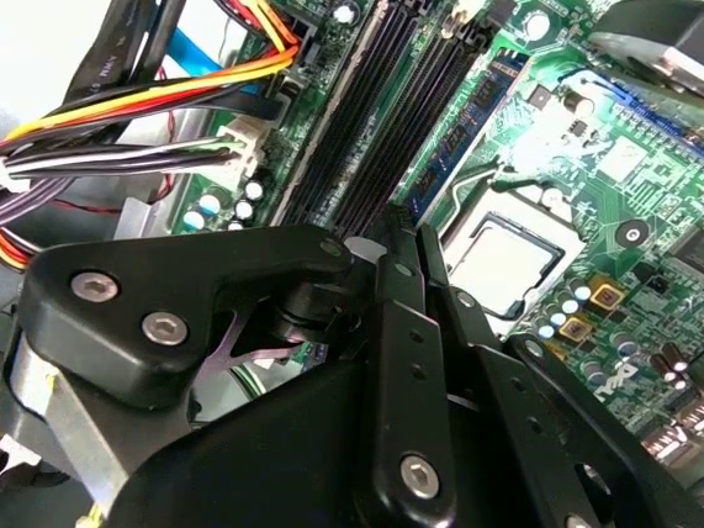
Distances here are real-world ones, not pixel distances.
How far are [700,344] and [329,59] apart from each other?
0.632 ft

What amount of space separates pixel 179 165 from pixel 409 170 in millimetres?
77

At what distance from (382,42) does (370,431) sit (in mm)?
121

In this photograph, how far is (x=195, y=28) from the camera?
0.551 feet

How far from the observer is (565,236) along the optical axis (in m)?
0.179

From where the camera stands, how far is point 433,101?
16.1 centimetres

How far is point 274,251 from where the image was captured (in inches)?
4.19

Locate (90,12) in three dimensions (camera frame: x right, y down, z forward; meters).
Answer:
(-0.093, -0.089, 0.175)

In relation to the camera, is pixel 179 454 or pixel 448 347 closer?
pixel 179 454

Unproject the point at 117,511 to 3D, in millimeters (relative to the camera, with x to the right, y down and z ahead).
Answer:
(-26, 28, 54)

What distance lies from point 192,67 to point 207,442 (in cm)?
10.2

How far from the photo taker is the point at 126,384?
6.9 centimetres

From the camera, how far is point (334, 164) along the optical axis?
173 mm

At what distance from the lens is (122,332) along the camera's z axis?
0.070m

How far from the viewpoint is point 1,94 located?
19.2 centimetres

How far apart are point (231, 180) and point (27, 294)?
0.311 ft

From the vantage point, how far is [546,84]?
0.158 m

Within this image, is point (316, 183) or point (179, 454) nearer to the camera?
point (179, 454)

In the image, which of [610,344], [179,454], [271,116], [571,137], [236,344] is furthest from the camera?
[610,344]

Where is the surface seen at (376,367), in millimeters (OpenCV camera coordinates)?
(4, 18, 84)

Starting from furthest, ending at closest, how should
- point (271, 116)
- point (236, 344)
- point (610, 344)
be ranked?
point (610, 344) → point (271, 116) → point (236, 344)

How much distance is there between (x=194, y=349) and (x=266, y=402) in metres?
0.014
